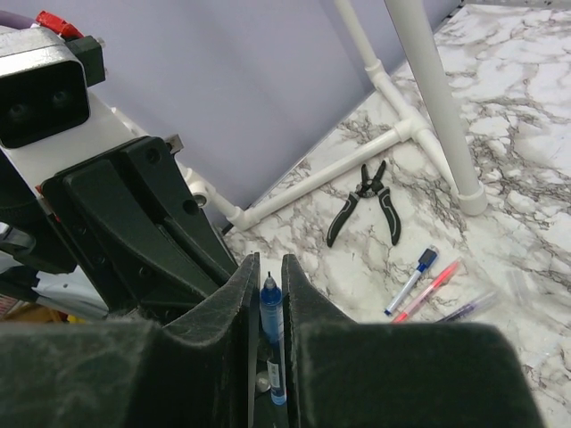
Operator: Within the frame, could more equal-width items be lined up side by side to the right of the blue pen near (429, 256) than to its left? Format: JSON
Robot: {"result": "no"}
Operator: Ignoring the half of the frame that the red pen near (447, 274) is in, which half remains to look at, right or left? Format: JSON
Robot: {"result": "left"}
